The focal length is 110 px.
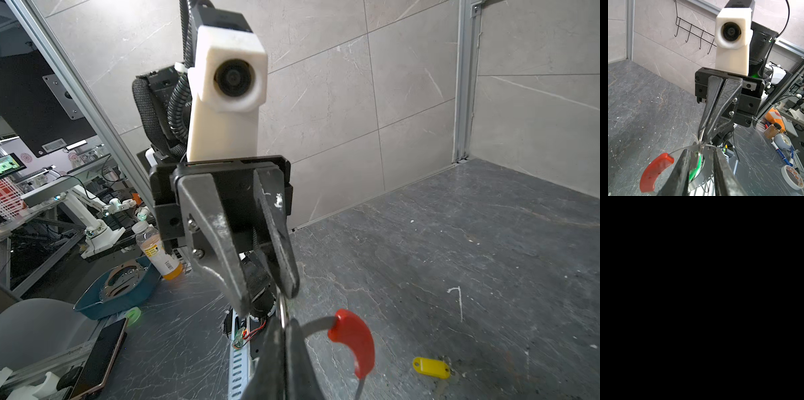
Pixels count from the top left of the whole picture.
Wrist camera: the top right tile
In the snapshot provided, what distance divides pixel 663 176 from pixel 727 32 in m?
0.43

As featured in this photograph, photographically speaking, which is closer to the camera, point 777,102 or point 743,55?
point 743,55

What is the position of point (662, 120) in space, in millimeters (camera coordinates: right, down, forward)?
(-206, 97, 518)

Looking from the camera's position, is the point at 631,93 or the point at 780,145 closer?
the point at 631,93

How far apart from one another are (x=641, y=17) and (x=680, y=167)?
0.88 m

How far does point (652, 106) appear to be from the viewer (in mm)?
549

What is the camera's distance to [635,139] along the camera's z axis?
412 mm

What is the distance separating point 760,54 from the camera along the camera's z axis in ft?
0.64

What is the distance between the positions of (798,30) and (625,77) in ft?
3.08

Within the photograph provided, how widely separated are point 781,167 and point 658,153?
61.2cm

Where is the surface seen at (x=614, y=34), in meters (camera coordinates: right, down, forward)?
(-0.561, -0.366, 0.637)

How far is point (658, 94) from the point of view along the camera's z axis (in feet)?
2.05

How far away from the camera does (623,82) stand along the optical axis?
584 millimetres

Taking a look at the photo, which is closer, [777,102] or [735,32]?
[735,32]

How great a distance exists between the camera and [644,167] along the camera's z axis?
1.192ft

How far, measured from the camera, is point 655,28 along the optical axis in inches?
26.61

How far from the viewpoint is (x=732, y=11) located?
0.10 meters

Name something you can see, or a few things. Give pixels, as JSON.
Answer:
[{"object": "small silver split ring", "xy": [701, 147]}]
